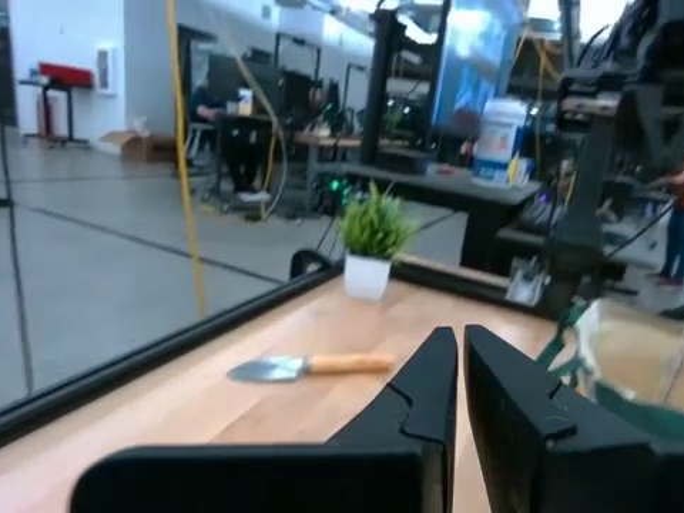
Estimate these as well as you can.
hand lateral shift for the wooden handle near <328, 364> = left by 100 mm
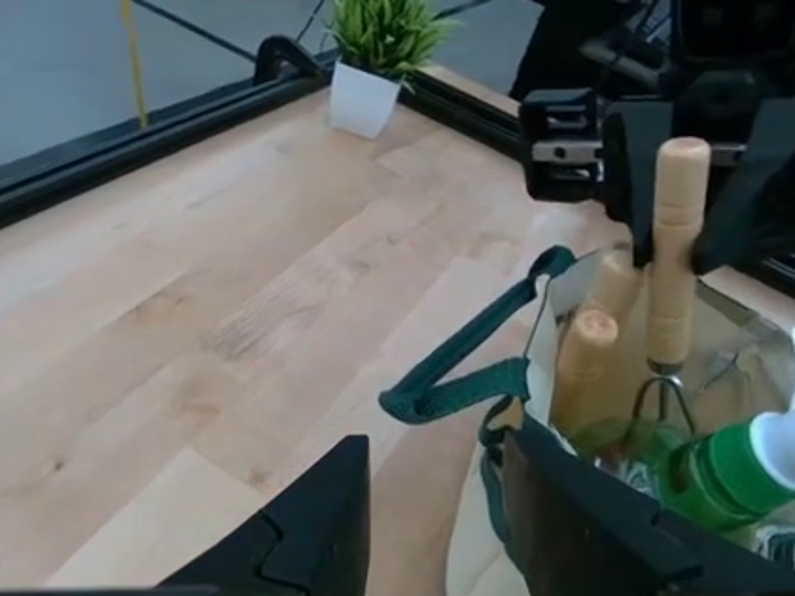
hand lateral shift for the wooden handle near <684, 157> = right by 94 mm
